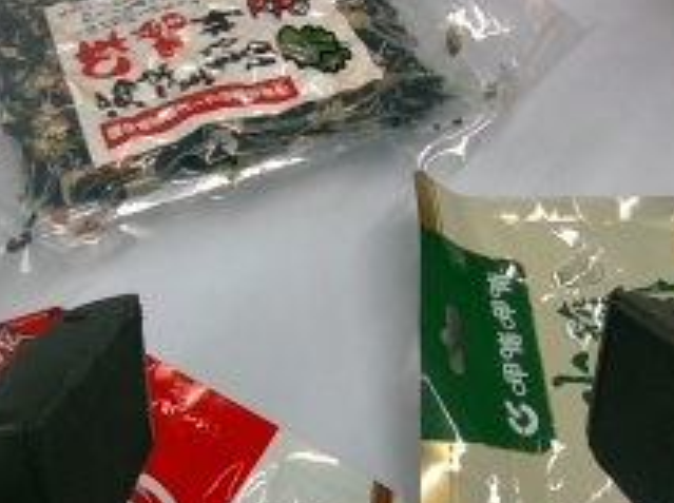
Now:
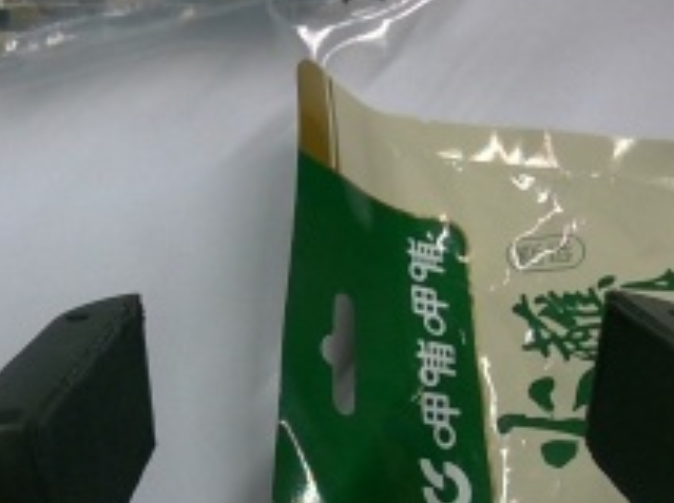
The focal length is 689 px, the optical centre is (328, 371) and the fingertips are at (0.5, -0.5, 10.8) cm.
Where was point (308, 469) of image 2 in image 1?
[442, 403]
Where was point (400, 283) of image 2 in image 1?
[484, 299]
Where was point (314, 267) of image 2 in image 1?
[432, 291]
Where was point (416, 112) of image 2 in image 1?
[486, 193]
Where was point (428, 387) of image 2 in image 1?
[506, 359]
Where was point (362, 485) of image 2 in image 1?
[472, 414]
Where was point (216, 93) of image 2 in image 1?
[357, 192]
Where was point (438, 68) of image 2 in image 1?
[498, 164]
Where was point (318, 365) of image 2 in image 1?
[440, 347]
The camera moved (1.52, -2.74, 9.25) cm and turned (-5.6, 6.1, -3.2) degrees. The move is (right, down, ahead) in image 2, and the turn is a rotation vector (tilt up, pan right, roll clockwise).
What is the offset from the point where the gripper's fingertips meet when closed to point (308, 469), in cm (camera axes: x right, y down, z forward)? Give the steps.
In image 1: (442, 403)
Lens distortion: small
With the camera's turn undone = (442, 403) rotated by (5.6, -6.1, 3.2) degrees = (368, 340)
Shift in y = 340 - 469 = -129 px
Pixels from centre = 340 - 371 = -31 px
Depth = (focal length * move down - pixels from centre * move ahead) / shift = (689 * (-2.74) - (-31) * 9.25) / (-129) = (-1887.86 - (-286.75)) / (-129) = -1601.11 / (-129) = 12.4 cm
Right of the camera = (x - centre x) * depth / focal length = (308 - 328) * 12.4 / 689 = -0.4 cm
Down from the camera = (y - centre y) * depth / focal length = (469 - 371) * 12.4 / 689 = 1.8 cm
From the fingertips = (right, down, depth) - fingertips = (-0.4, 1.8, 12.4) - (0.5, -0.5, 10.8) = (-0.9, 2.3, 1.6) cm
Between the fingers? no
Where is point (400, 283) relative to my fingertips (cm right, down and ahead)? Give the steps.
In image 1: (484, 299)
Lens distortion: small
With the camera's turn undone = (484, 299) rotated by (5.6, -6.1, 3.2) degrees = (416, 239)
Shift in y = 239 - 283 = -44 px
Pixels from centre = 239 - 371 = -132 px
Depth = (focal length * move down - pixels from centre * move ahead) / shift = (689 * (-2.74) - (-132) * 9.25) / (-44) = (-1887.86 - (-1221)) / (-44) = -666.86 / (-44) = 15.2 cm
Right of the camera = (x - centre x) * depth / focal length = (400 - 328) * 15.2 / 689 = 1.6 cm
Down from the camera = (y - centre y) * depth / focal length = (283 - 371) * 15.2 / 689 = -1.9 cm
From the fingertips = (right, down, depth) - fingertips = (1.6, -1.9, 15.2) - (0.5, -0.5, 10.8) = (1.1, -1.4, 4.4) cm
Between the fingers? no
